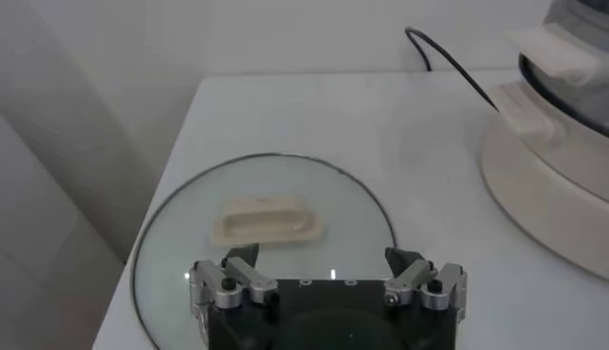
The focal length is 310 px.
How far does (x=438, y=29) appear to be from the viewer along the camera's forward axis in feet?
1.849

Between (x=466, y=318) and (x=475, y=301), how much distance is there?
0.020 meters

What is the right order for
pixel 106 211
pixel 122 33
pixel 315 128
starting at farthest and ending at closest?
pixel 106 211
pixel 122 33
pixel 315 128

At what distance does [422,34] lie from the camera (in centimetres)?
50.2

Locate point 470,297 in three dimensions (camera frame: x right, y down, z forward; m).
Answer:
(0.156, 0.115, 0.295)

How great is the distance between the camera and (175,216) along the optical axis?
359 millimetres

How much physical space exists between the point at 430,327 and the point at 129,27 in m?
0.611

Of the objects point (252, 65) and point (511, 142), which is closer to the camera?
point (511, 142)

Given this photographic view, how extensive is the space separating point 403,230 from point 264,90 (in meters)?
0.350

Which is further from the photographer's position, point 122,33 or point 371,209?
point 122,33

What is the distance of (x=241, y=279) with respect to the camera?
0.528 feet

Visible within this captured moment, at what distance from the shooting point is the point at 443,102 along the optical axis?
52.9 centimetres

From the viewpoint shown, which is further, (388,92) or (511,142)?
(388,92)

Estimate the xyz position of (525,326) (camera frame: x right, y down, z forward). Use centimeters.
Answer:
(19.6, 13.4, 27.6)

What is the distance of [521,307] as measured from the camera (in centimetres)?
28.7

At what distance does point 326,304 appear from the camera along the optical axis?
0.144 meters

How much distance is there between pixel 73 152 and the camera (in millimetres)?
692

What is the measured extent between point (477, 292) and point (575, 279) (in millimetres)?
102

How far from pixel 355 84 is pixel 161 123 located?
40.8 centimetres

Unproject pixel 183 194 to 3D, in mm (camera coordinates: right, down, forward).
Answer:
(-150, 22, 382)

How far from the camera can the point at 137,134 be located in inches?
26.42

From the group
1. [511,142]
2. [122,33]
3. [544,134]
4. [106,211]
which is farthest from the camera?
[106,211]

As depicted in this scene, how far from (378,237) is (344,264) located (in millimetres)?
49
